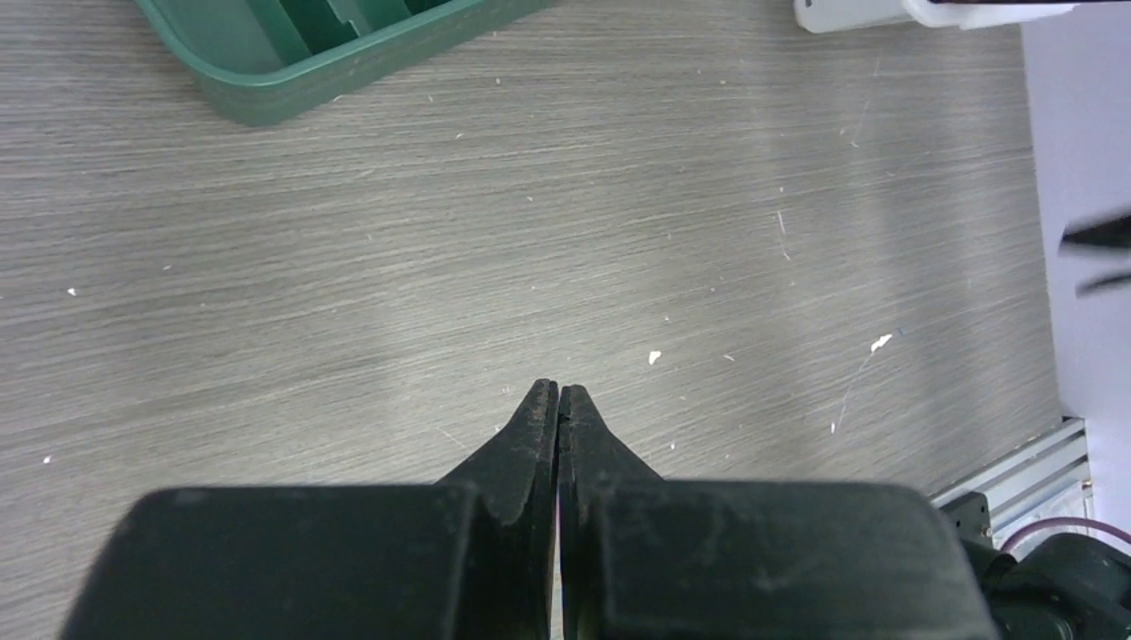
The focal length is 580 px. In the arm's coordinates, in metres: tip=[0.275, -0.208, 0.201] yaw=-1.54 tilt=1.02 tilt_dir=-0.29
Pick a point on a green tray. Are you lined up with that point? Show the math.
Green tray: pixel (276, 54)
Spot straight below the gripper: (406, 376)
Offset right in the picture ≈ -0.069 m
Offset up in the picture ≈ 0.158 m
Picture right, in the arm's axes = (cos(yaw), sin(yaw)) = (cos(-1.54), sin(-1.54)) = (0.031, -1.000)
Picture up, in the arm's axes = (-sin(yaw), cos(yaw)) = (1.000, 0.031)
Move = offset right · picture right + offset up · picture up = -0.069 · (0.031, -1.000) + 0.158 · (1.000, 0.031) = (0.156, 0.074) m
New position = tip + move = (0.275, -0.208) + (0.156, 0.074) = (0.431, -0.134) m
Length of the move = √(0.156² + 0.074²) = 0.173 m
Lined up (within 0.02 m)? 0.173 ≥ 0.02, so no
